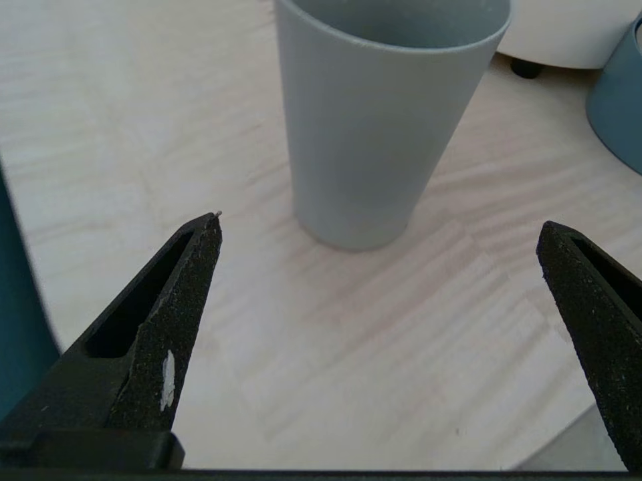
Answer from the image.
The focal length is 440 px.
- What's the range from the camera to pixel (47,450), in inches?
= 2.4
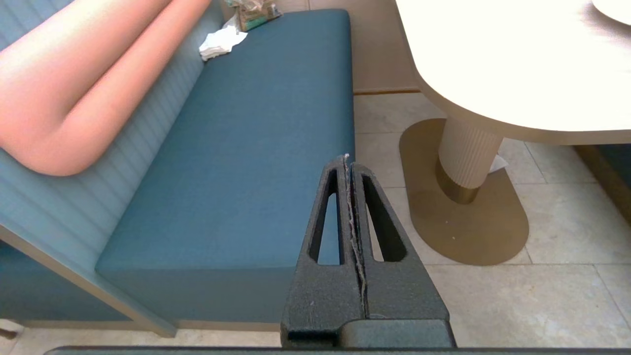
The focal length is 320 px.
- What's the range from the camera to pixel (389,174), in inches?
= 52.2
